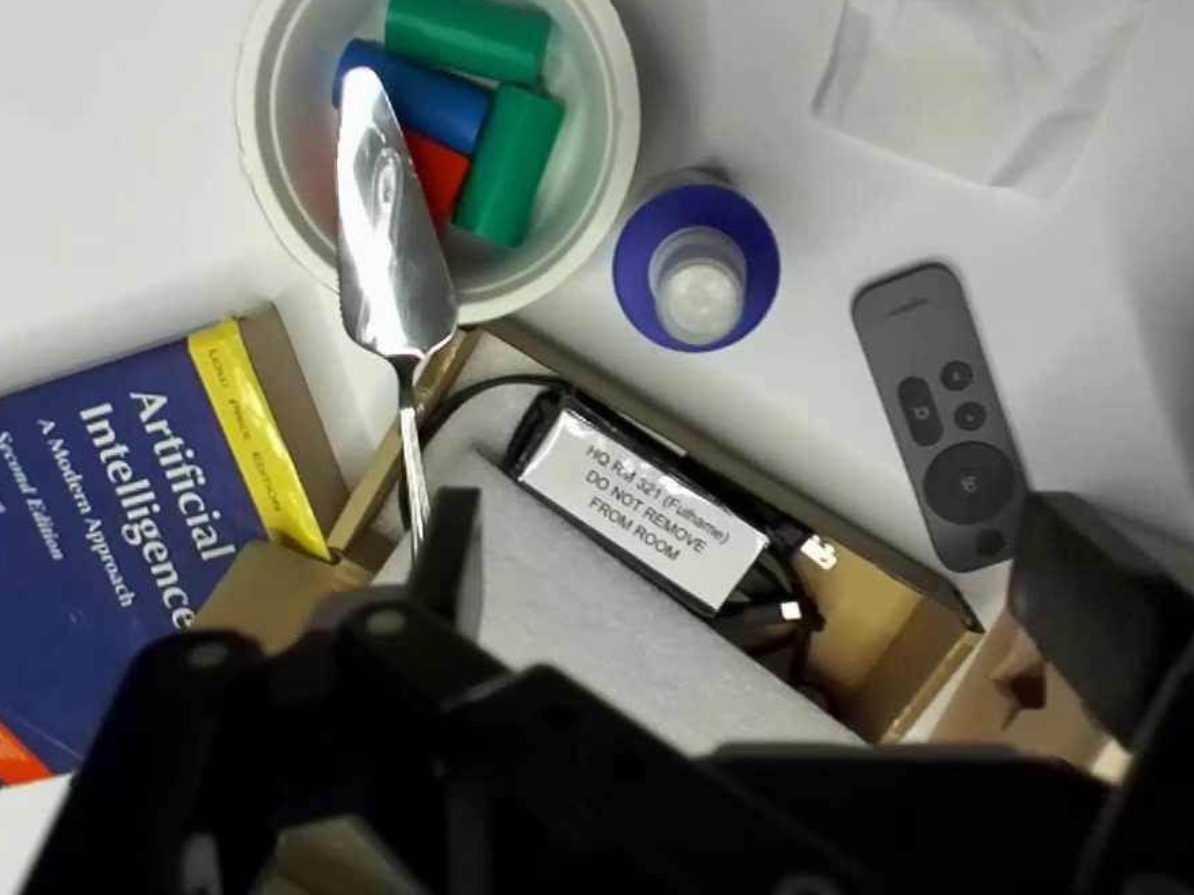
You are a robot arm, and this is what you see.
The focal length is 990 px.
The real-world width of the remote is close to 4.6 cm.
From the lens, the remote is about 42.6 cm away.
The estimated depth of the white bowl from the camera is 38.9 cm.
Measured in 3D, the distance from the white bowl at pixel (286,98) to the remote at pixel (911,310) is 27.2 cm.
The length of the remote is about 14.0 cm.
